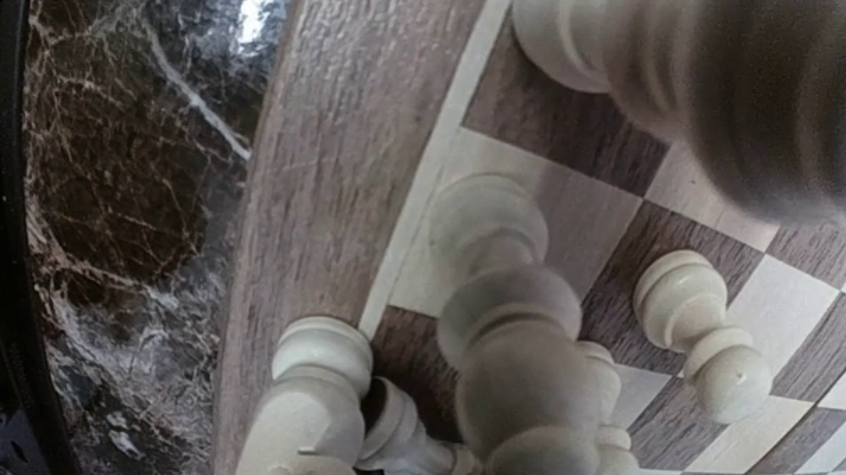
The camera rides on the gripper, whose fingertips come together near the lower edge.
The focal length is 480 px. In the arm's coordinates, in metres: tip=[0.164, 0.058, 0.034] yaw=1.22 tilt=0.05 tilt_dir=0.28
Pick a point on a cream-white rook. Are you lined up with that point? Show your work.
Cream-white rook: pixel (527, 418)
Where the gripper would land: (434, 463)
Gap right in the image ~ 0.006 m
Gap up in the image ~ 0.062 m
Image right, in the arm's axes = (cos(yaw), sin(yaw)) = (cos(1.22), sin(1.22)) = (0.344, 0.939)
Image up, in the arm's axes = (-sin(yaw), cos(yaw)) = (-0.939, 0.344)
Move = gap right * image right + gap up * image up = 0.006 * (0.344, 0.939) + 0.062 * (-0.939, 0.344) = (-0.056, 0.027) m
Target = tip + move = (0.164, 0.058) + (-0.056, 0.027) = (0.108, 0.085) m
Length of the move = sqrt((-0.056)**2 + 0.027**2) = 0.062 m
Lined up (within 0.02 m)? 0.062 >= 0.02, so no
